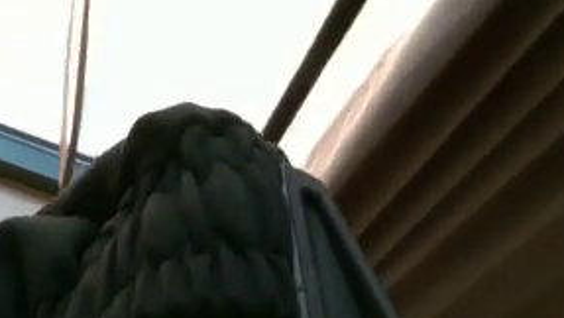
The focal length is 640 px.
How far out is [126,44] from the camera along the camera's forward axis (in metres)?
1.378

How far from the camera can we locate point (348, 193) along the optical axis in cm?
100.8

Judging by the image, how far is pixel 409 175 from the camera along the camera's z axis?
0.947 metres

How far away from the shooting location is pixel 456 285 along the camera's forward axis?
1107mm

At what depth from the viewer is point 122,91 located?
1.446 meters

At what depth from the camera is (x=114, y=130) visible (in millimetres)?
1509

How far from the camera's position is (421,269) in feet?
3.635

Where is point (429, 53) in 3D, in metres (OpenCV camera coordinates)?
(0.180, -0.128, 0.825)

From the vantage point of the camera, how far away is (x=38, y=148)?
145.9cm

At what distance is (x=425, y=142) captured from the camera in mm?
891
